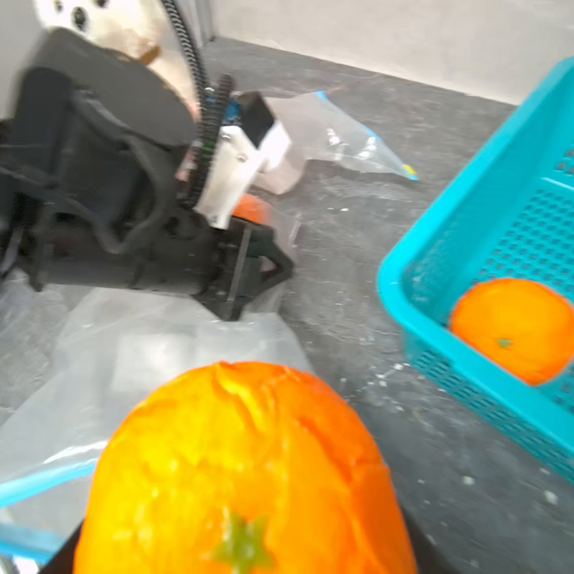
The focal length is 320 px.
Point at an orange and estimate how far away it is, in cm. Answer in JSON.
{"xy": [241, 477], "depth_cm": 6.0}
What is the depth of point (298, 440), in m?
0.065
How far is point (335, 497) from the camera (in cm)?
6.0
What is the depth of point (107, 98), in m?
0.125
